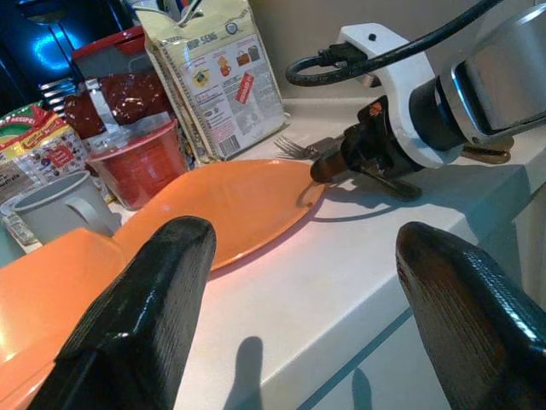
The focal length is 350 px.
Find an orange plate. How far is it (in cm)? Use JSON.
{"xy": [271, 196], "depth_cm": 34.6}
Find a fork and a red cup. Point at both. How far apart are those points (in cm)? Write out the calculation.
Fork: pixel (287, 145), depth ~ 47.0 cm
Red cup: pixel (135, 171), depth ~ 42.0 cm
Difference in the image plane ~ 19.0 cm
Depth difference = 47.0 - 42.0 = 5.0 cm
Distance = sqrt(difference in the image plane**2 + depth difference**2) = sqrt(19.0**2 + 5.0**2) = 19.6 cm
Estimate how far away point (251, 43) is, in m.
0.478
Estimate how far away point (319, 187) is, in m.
0.310
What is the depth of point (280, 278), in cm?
23.9
